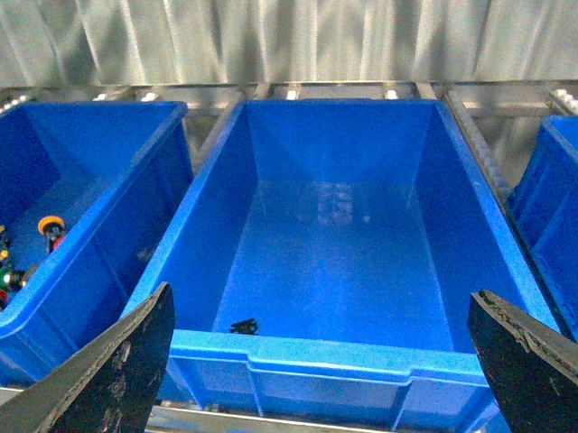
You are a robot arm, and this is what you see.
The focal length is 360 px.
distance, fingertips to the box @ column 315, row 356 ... 18.2 centimeters
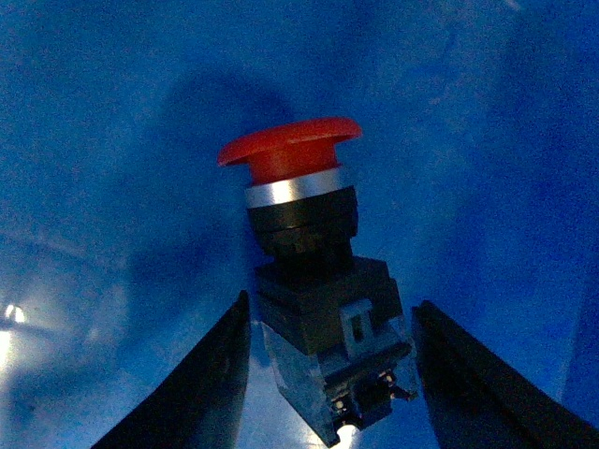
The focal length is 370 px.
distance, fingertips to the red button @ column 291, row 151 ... 4.4 centimeters
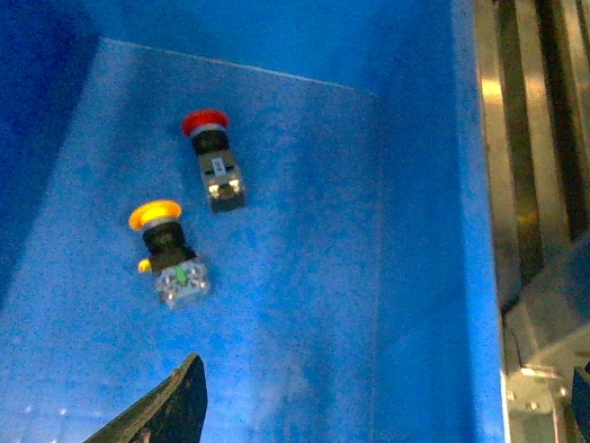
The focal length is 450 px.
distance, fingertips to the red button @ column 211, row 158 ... 30.3 centimeters
